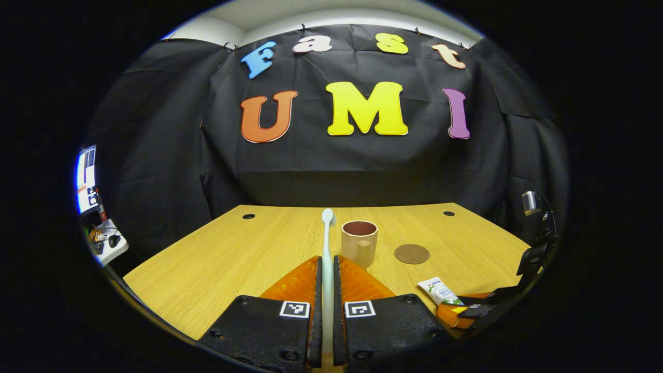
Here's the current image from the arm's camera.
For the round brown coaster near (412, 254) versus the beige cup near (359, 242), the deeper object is the round brown coaster.
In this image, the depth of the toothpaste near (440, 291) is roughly 185 millimetres.
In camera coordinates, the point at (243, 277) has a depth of 261 millimetres.
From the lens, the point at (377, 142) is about 620 millimetres away.
